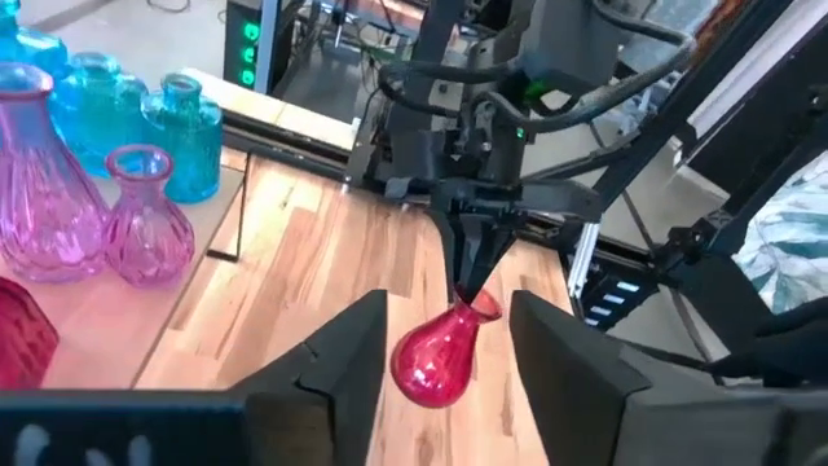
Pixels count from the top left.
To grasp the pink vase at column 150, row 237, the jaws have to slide left.
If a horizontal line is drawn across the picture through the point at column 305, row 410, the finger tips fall above it.
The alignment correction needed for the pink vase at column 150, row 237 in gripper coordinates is 0.195 metres to the left and 0.044 metres down.
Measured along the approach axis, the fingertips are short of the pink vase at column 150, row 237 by 0.174 metres.
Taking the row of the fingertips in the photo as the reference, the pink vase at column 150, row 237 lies above it.
